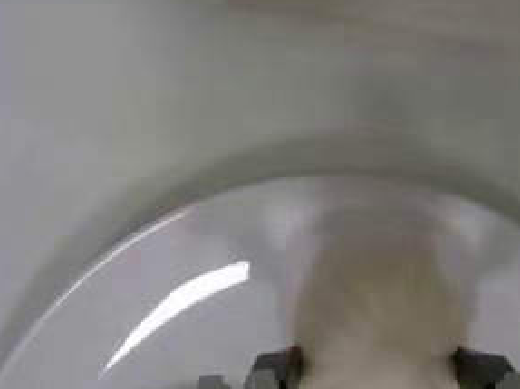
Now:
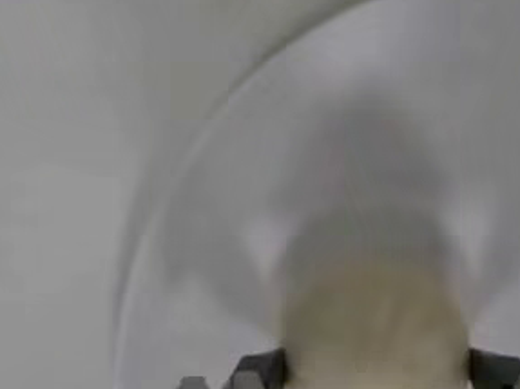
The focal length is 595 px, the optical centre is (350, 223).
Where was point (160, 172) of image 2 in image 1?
[24, 313]
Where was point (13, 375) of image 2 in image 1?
out of view
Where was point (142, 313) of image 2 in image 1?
out of view
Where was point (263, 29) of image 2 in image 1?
[127, 192]
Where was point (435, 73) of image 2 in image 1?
[266, 247]
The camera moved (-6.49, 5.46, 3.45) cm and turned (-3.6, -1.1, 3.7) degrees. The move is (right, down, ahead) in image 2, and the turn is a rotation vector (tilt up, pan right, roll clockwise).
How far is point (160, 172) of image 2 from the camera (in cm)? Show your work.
In image 1: (24, 313)
Lens distortion: small
Without the rotation = (24, 313) rotated by (3.6, 1.1, -3.7) degrees = (47, 294)
Shift in y = 294 - 172 = 122 px
Pixels from centre = 294 - 223 = 71 px
Depth = (focal length * move down - pixels from centre * move ahead) / shift = (595 * 5.46 - 71 * 3.45) / 122 = (3248.7 - 244.95) / 122 = 3003.75 / 122 = 24.6 cm
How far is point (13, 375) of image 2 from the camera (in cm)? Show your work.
In image 1: out of view, so can't triangulate
Depth by eye ≈ 24.0 cm
